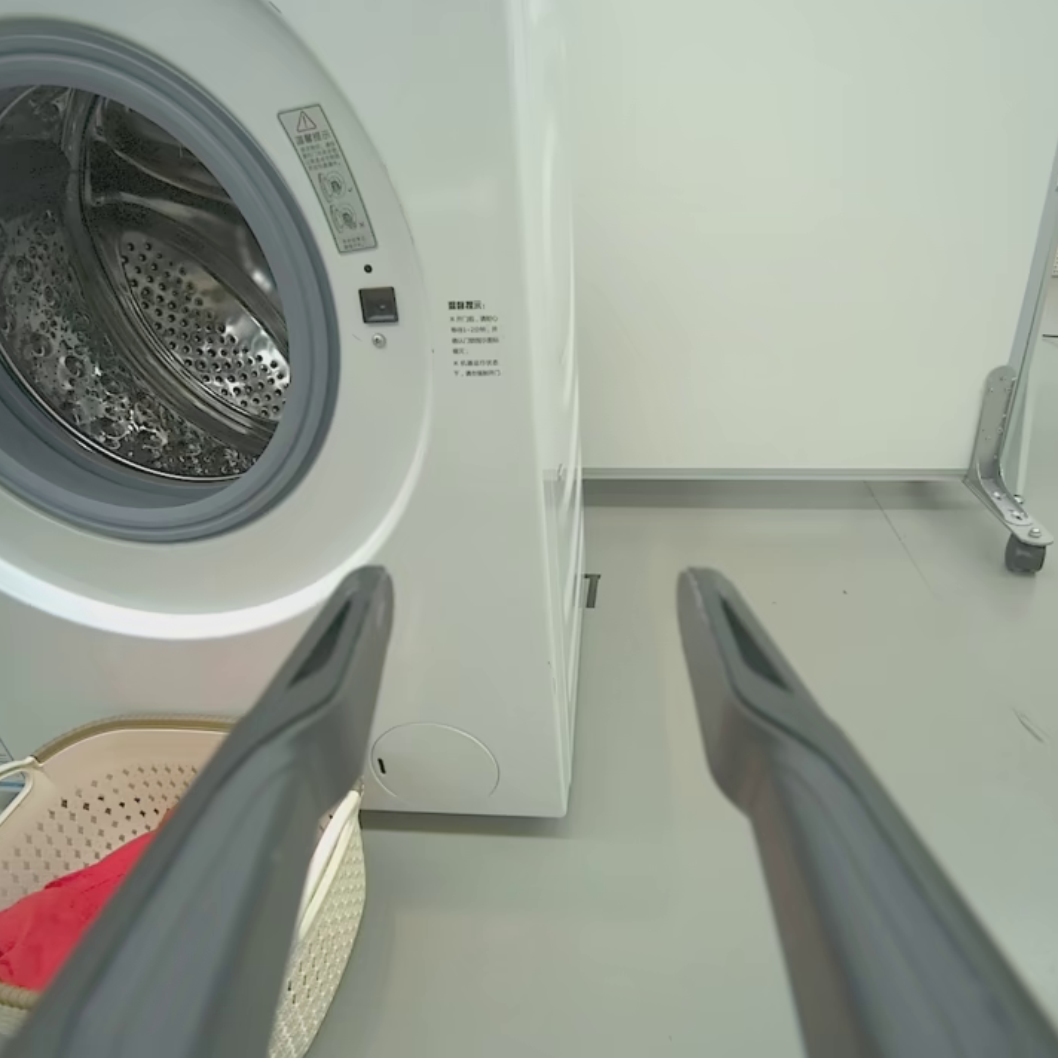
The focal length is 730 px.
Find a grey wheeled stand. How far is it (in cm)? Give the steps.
Pixel: (1024, 550)
Opposite edges: (983, 394), (1021, 572)
Apparent size = √((1021 - 983)² + (572 - 394)²) = 182 px
Physical size ≈ 24.5 cm
Depth = focal length · physical size / apparent size = 730 · 24.5 / 182 = 98.3 cm
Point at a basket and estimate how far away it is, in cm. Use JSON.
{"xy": [107, 777], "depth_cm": 61.0}
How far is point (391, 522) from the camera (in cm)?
49.7
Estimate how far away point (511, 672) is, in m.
0.55
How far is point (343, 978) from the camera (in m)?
0.55
